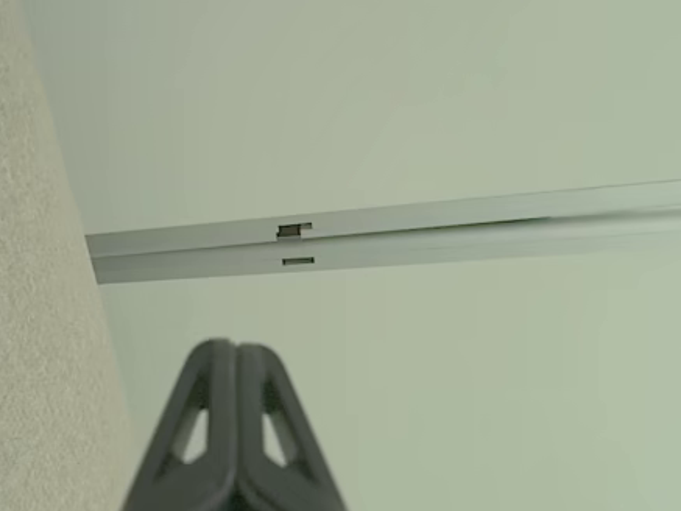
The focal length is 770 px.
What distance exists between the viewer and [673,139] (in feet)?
2.199

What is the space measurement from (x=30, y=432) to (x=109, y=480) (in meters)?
0.113

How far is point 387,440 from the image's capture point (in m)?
0.840

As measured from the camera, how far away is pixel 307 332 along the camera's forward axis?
76.7 centimetres

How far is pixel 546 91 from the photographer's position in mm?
642

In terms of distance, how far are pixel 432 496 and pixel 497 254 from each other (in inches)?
12.62

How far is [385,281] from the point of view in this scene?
0.743 meters

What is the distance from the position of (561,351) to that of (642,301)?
0.283 feet

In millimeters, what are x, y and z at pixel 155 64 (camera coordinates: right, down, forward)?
(-159, -166, 654)

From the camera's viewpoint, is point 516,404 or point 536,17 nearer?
point 536,17

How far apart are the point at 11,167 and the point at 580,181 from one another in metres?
0.497

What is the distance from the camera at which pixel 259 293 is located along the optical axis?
742 millimetres

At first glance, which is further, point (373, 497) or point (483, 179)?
point (373, 497)

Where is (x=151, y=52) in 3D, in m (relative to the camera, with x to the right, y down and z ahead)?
(-0.161, -0.175, 0.649)

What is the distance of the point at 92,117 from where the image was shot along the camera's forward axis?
2.197 ft

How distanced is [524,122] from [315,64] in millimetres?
175

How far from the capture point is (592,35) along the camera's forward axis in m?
0.624

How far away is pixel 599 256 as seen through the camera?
0.736m

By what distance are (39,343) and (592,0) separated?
0.481 metres

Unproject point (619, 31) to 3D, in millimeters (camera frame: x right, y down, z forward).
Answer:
(205, -166, 623)
